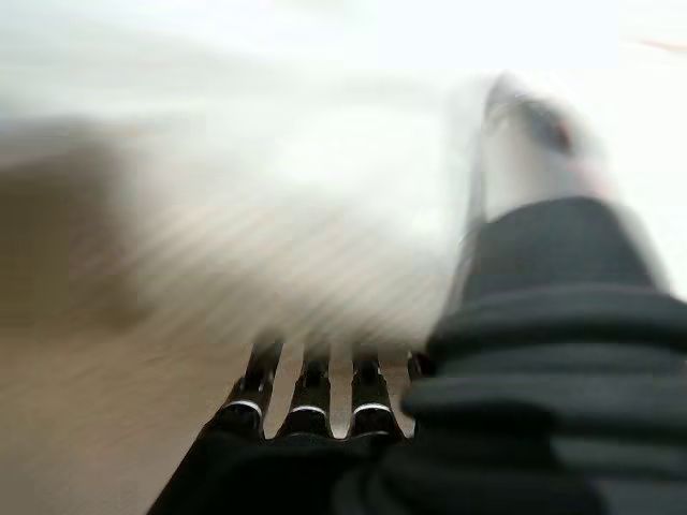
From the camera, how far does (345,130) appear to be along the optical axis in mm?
150

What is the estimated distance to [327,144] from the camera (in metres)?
0.148

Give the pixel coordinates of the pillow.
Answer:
(268, 215)
